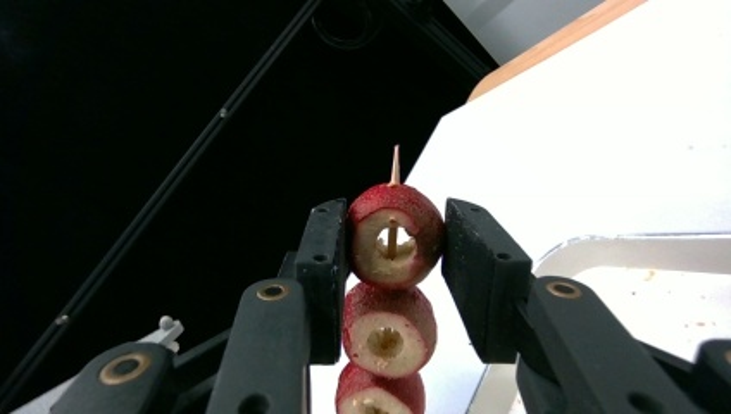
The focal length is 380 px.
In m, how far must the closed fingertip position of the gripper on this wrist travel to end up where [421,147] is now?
1.499

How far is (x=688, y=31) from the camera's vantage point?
245 millimetres

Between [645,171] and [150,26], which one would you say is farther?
[150,26]

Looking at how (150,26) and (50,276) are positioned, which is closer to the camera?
(50,276)

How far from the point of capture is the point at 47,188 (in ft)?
3.442

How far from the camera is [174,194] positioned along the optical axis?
1180 millimetres

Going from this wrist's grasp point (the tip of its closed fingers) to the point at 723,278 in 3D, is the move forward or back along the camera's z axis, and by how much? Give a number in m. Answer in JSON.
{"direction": "forward", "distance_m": 0.032}

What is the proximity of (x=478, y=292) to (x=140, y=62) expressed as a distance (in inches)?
54.51

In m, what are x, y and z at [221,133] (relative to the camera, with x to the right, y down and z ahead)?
(-0.479, -0.244, 1.251)

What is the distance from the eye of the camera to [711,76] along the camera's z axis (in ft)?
0.686

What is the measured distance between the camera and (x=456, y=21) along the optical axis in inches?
59.25

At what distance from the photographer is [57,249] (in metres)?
1.050

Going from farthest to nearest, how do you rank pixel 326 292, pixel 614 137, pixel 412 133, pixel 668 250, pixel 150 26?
1. pixel 412 133
2. pixel 150 26
3. pixel 614 137
4. pixel 668 250
5. pixel 326 292

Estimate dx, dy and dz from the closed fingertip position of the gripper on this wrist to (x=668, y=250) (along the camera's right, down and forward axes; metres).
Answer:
(0.119, 0.012, 0.045)

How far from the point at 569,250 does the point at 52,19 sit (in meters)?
1.457

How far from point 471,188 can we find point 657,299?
0.226m

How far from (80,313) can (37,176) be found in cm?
40.3

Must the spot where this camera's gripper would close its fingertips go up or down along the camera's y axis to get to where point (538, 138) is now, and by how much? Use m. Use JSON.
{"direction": "up", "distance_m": 0.065}

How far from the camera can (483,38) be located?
1711 mm

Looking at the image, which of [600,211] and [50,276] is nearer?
[600,211]

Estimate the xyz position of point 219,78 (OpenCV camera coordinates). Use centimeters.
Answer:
(-48.8, -43.1, 125.7)

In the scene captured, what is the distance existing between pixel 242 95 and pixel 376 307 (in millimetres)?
1317

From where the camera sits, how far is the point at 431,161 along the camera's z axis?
0.533 meters

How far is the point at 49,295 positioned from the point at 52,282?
0.038 m

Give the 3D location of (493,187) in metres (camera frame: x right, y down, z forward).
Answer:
(0.117, -0.018, 0.340)

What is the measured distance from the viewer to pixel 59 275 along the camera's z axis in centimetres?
104.8

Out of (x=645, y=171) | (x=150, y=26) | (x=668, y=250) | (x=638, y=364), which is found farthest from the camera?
(x=150, y=26)
